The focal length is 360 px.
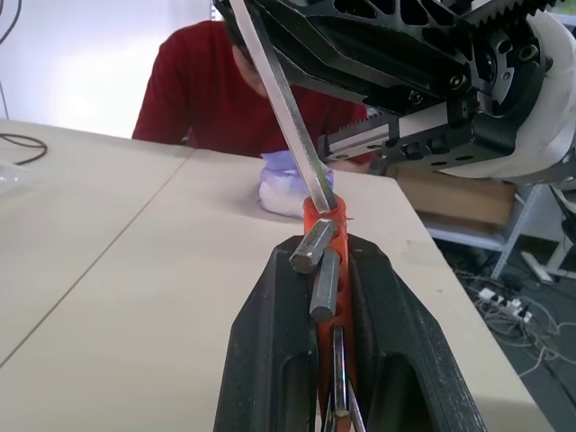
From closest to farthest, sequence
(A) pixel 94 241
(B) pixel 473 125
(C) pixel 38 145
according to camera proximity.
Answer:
(B) pixel 473 125 → (A) pixel 94 241 → (C) pixel 38 145

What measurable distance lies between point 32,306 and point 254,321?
29.7 centimetres

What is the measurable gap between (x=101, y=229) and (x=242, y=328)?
0.380 metres

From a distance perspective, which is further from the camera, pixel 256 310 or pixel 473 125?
pixel 473 125

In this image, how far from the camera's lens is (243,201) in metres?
0.503

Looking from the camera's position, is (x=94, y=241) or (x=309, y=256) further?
(x=94, y=241)

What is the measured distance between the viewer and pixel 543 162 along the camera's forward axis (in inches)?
5.25

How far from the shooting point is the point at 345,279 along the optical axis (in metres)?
0.075

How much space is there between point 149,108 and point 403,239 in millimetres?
635

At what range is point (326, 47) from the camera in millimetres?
86

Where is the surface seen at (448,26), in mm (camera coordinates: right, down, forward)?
(49, -59, 107)

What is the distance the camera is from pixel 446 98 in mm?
115

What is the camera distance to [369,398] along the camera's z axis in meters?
0.061

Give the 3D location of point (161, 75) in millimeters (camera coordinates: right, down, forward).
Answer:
(-278, -316, 774)

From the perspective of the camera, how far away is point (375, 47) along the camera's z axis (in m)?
0.094

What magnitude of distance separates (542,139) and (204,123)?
30.64 inches

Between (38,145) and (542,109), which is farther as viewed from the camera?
(38,145)

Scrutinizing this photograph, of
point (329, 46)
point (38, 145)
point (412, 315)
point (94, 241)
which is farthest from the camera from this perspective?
point (38, 145)

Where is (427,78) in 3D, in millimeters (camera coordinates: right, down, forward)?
(43, -44, 109)

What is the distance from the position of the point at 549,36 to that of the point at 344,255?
11.2 centimetres

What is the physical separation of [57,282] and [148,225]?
0.398ft

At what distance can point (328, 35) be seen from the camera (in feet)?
0.276

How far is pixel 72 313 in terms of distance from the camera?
0.280 metres
